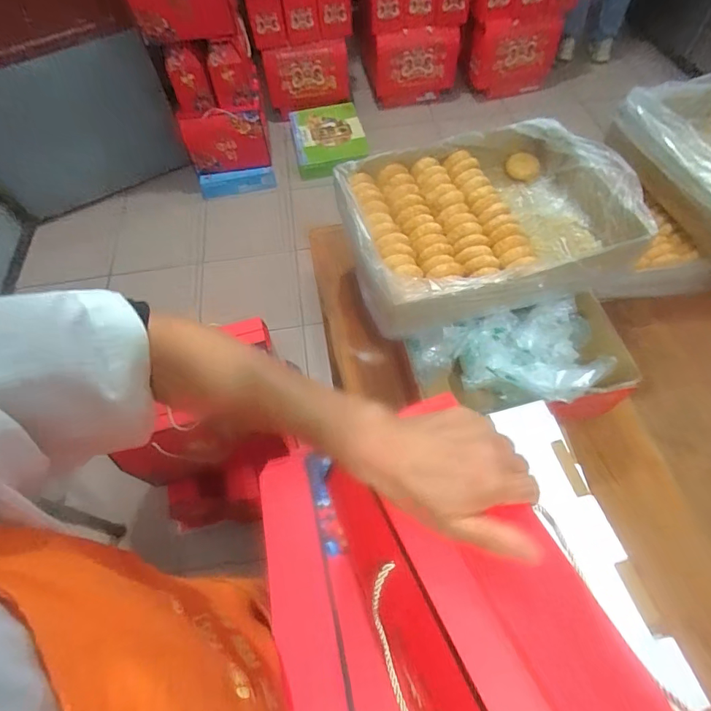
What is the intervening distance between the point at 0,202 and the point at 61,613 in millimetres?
2211

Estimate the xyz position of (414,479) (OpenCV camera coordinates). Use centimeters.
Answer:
(3.7, 7.8, 27.1)

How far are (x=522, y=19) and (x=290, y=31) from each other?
1.22 metres

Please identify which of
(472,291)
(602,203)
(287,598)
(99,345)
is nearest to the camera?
(99,345)

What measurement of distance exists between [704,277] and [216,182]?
78.13 inches

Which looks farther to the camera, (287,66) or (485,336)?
(287,66)

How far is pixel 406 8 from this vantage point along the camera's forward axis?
2.13m

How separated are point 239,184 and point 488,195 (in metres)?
1.69

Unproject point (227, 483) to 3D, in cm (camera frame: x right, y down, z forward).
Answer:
(-32.2, 32.2, 108.3)

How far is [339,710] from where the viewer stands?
46.3 centimetres

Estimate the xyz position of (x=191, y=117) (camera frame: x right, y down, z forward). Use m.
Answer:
(-0.700, -1.015, 1.841)

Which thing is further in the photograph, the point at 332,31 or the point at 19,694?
the point at 332,31

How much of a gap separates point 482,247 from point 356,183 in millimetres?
270

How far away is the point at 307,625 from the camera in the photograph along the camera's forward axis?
0.52 m

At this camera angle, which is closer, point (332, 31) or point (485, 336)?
point (485, 336)

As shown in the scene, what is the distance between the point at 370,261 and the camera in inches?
25.75

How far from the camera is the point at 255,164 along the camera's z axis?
202.3cm

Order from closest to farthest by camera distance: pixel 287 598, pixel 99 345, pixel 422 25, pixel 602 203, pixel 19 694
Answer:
pixel 19 694
pixel 99 345
pixel 287 598
pixel 602 203
pixel 422 25

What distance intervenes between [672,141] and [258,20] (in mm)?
1898

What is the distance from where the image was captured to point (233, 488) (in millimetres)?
1102

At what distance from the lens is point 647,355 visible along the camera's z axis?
0.80 meters

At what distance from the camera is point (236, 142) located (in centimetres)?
189.5

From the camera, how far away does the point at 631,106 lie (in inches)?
35.02
